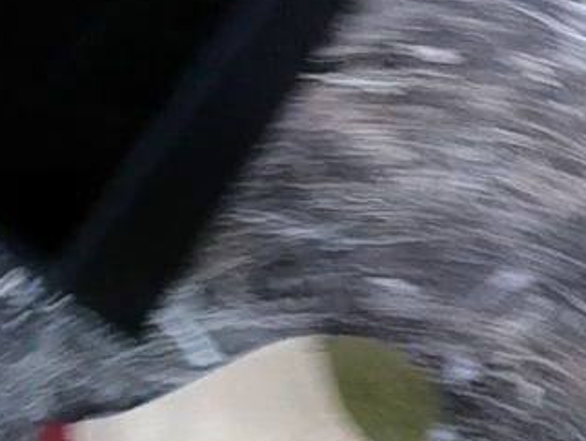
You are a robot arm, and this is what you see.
**depth check: pixel column 128, row 24 beyond pixel column 253, row 383? Format: JSON**
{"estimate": true}

**What depth does the camera see pixel column 293, row 301 at? Use millimeters. Roughly is fine. Format: JSON**
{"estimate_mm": 272}

**How far apart, point to point, are pixel column 426, row 79 and pixel column 128, row 24? Use millimeters. Roughly is fine. Format: JSON**
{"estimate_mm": 155}

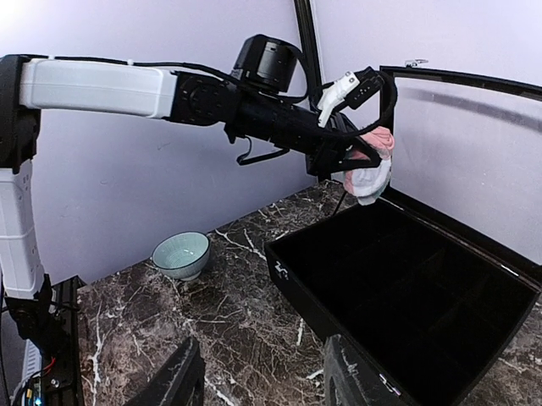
**depth check: pixel column 70, row 219 beyond pixel column 51, row 78? Format: JSON**
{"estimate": true}

**What depth does the camera see pixel column 265, row 366 at? Use millimeters. Roughly is fine. Format: JSON**
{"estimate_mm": 342}

**How far apart, point to point, are pixel column 70, row 219 and pixel column 373, row 229? Use millimeters. Roughly is fine. Format: JSON**
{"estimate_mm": 614}

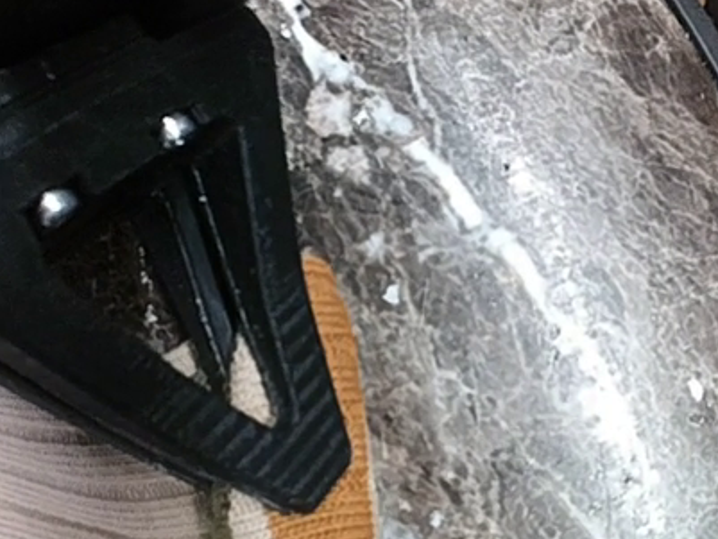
**depth check: pixel column 108, row 303 beyond pixel column 13, row 115? Format: JSON**
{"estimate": true}

**What depth does the camera see pixel column 523, row 287 at? Use millimeters. Roughly is fine. Format: JSON**
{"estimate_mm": 128}

**How far apart, point to point, are pixel column 13, row 115 and pixel column 523, row 287? Use millimeters. Roughly is fine. Format: JSON**
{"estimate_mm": 102}

